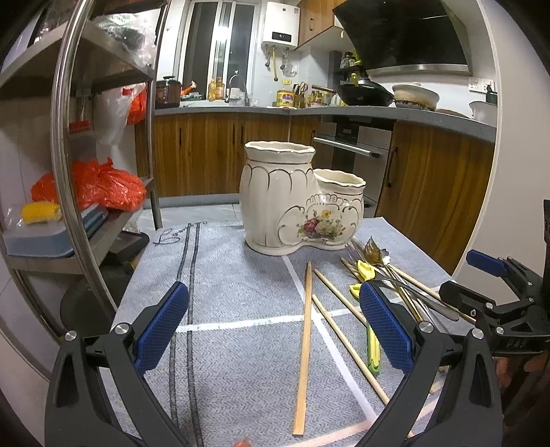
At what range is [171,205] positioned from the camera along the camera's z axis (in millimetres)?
1592

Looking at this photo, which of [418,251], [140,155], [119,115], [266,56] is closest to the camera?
[418,251]

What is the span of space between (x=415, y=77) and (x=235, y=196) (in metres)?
1.656

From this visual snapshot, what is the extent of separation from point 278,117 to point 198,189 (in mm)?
848

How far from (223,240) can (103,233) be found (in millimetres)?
302

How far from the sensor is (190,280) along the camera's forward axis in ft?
0.700

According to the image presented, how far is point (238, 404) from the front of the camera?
0.104 meters

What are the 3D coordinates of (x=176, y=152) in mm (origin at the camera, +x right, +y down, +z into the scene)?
(-717, -554, 1405)

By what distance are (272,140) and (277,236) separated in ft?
4.878

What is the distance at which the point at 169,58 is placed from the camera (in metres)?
1.304

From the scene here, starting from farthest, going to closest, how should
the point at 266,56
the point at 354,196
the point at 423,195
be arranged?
1. the point at 266,56
2. the point at 423,195
3. the point at 354,196

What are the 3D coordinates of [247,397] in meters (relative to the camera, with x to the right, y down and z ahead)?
(-0.017, 0.118, 0.110)

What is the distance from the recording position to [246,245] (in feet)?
0.948

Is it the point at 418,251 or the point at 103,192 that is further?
the point at 103,192

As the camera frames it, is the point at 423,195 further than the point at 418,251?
Yes

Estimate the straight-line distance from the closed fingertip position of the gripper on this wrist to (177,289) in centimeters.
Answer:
5.9

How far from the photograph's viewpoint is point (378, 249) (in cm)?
26.1

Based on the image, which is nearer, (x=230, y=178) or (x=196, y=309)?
(x=196, y=309)

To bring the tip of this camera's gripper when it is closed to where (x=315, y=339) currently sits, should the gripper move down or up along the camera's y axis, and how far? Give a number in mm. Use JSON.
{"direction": "down", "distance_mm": 63}

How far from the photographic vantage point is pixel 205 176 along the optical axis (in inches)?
61.59

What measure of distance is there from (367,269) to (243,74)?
2.309m

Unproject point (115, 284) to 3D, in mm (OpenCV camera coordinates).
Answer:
(-513, 191, 535)

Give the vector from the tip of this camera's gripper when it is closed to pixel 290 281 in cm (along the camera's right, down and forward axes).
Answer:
(2.1, 2.7, 9.9)

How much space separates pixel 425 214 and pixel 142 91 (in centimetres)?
159.2

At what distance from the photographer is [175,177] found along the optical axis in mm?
1493

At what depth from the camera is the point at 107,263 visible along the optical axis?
1.961ft

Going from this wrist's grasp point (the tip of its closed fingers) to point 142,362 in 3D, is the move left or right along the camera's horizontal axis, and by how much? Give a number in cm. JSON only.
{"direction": "left", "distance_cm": 4.6}
